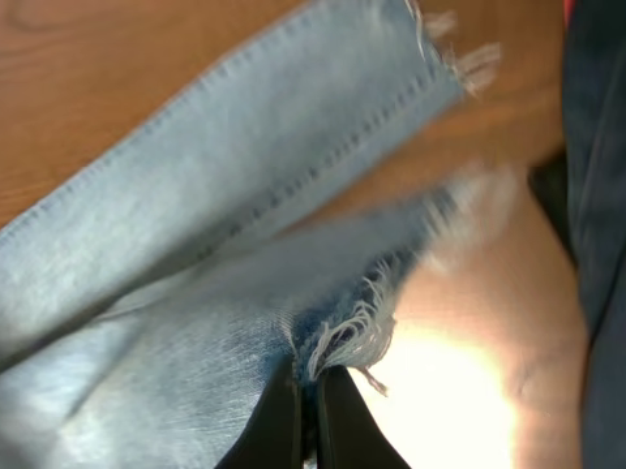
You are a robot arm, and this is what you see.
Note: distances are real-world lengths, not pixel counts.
### Straight-line distance, pixel (603, 407) to pixel (240, 188)?
33.5cm.

### Estimate depth: pixel (603, 407).
30.2cm.

### quick q: pixel (81, 199) farther from cam than pixel (428, 240)?
Yes.

### From the camera, how far is pixel (372, 396)?
38.5cm.

### If I'm looking through this camera, how far away is pixel (240, 188)?
39.6cm.

### In this picture, how far from the camera is pixel (158, 98)?
41.2cm.

### Length of the straight line joining pixel (81, 199) and pixel (158, 98)?
15.0cm.

### camera to pixel (124, 117) distance pls
42.8cm.

